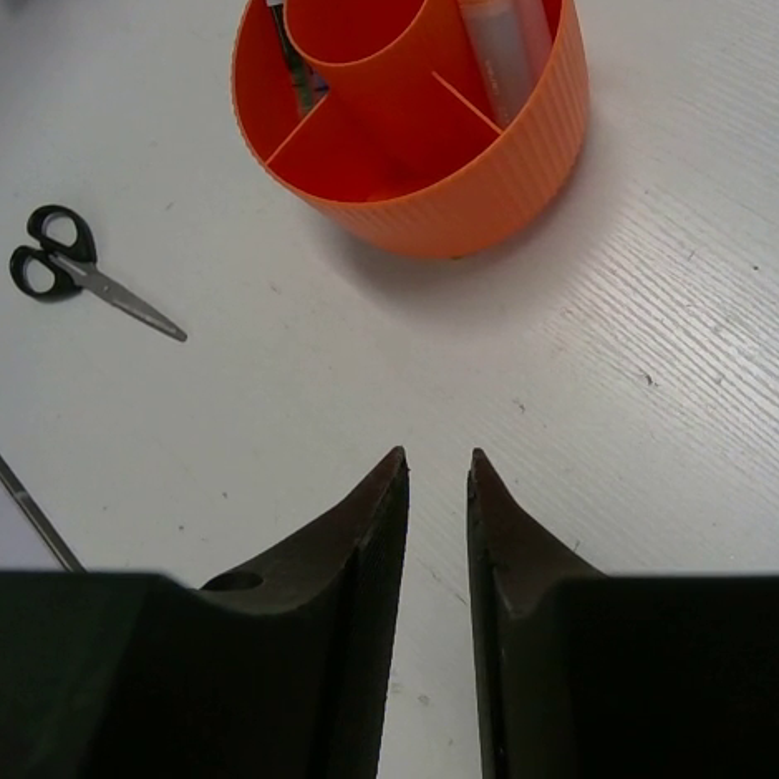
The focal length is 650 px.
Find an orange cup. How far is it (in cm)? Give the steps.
Position in the image: (400, 156)
Edges: (237, 120), (587, 120)
Size in the image = 587 - 237 = 350 px
Real size ≈ 15.2 cm
Depth = focal length · real size / size in the image = 650 · 15.2 / 350 = 28.2 cm
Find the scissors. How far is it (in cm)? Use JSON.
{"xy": [72, 261], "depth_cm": 42.4}
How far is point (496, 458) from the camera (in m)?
0.318
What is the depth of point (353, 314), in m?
0.355
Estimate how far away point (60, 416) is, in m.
0.416
